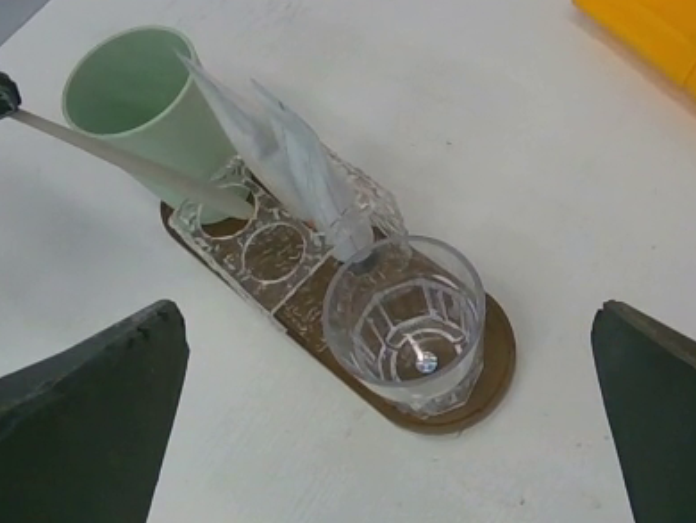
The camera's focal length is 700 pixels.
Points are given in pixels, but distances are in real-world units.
- the spot at (625, 411) / the spot at (272, 252) distance: 288 mm
- the spot at (625, 411) distance from viewpoint: 128 mm
- shallower of the spot at (15, 97) and the spot at (509, 181): the spot at (15, 97)
- the spot at (272, 252) camera depth: 399 mm
- the spot at (662, 141) camera distance: 485 mm
- depth of the spot at (445, 263): 367 mm
